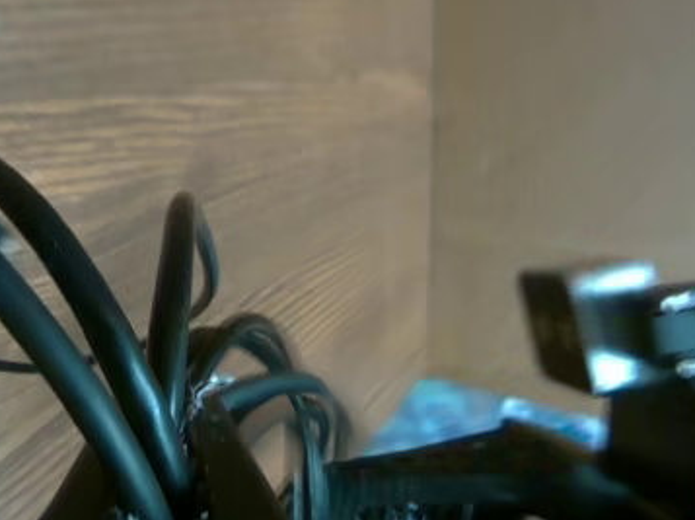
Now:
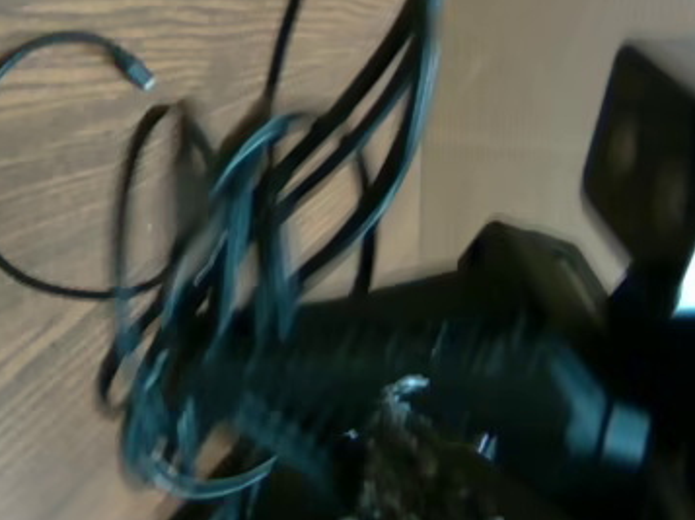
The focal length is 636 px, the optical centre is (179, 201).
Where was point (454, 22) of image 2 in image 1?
[465, 114]
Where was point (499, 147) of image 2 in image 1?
[514, 243]
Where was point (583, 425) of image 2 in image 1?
moved
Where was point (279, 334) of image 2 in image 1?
moved
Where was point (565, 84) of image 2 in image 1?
[582, 181]
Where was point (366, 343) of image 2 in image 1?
moved
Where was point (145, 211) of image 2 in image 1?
hidden
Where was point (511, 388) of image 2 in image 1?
moved
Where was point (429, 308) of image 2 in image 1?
moved
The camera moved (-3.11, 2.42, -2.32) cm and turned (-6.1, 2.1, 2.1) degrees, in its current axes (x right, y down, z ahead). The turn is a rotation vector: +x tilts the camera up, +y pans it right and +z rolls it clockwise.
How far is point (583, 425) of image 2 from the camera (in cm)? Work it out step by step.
Same point in image 1: it moved, so can't triangulate
Estimated depth ≈ 12.2 cm
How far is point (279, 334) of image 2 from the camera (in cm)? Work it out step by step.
Same point in image 1: it moved, so can't triangulate
Estimated depth ≈ 14.2 cm
